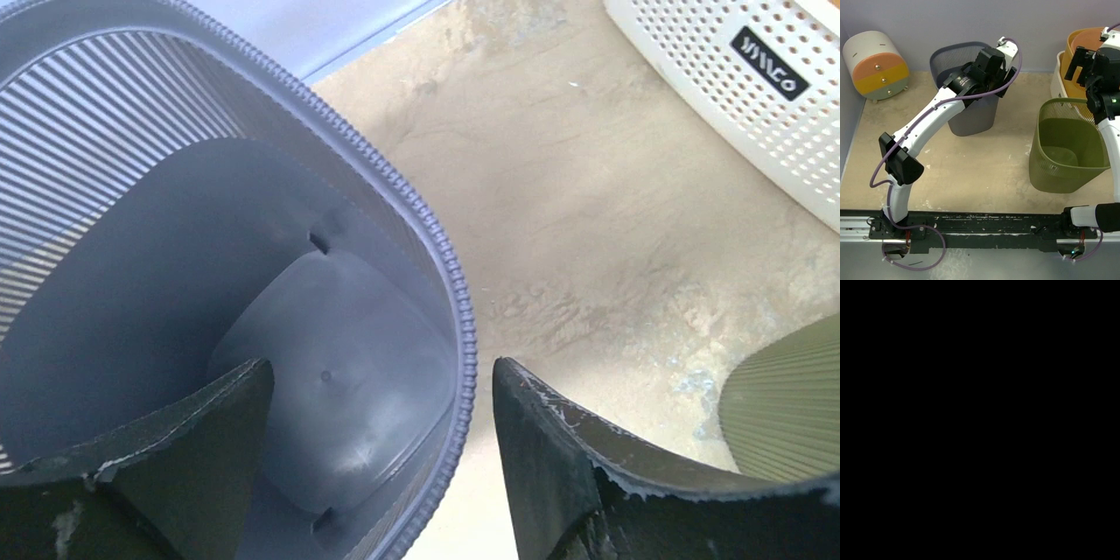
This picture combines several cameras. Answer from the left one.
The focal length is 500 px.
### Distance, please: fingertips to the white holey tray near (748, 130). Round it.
16 inches.

